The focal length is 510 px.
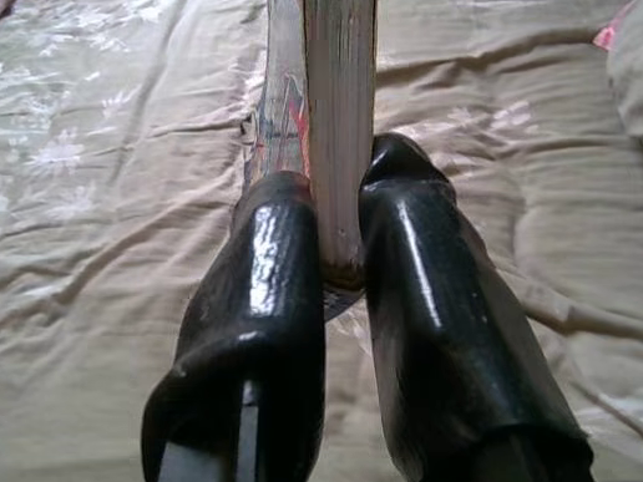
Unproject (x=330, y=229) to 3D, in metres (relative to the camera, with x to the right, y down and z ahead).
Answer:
(0.001, -0.002, 0.083)

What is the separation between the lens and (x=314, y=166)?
81 millimetres

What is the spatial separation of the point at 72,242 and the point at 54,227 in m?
0.039

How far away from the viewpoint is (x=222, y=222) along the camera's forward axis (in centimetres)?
51.4

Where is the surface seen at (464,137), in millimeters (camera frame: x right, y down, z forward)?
(153, -112, 534)

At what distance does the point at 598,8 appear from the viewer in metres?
0.620

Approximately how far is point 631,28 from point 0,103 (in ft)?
2.684

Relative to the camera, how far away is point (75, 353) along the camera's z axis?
17.63 inches

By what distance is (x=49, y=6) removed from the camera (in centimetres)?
89.2

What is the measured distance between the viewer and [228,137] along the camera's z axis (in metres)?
0.598

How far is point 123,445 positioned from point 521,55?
0.591 meters

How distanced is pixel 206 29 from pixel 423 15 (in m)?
0.327

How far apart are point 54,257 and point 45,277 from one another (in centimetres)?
2.5

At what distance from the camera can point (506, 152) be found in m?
0.514

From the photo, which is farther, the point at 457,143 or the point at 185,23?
the point at 185,23

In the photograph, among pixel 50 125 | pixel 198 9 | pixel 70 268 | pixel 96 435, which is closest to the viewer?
pixel 96 435

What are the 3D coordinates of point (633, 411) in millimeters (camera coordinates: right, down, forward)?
(212, 116, 336)

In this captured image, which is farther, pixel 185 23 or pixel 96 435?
pixel 185 23

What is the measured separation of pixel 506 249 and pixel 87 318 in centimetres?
39.1

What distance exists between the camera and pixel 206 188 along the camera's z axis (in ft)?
1.804

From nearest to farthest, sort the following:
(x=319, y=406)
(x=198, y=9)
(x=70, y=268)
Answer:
(x=319, y=406) → (x=70, y=268) → (x=198, y=9)

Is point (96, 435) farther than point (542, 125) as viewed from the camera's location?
No

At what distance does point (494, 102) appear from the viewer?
56.3 centimetres
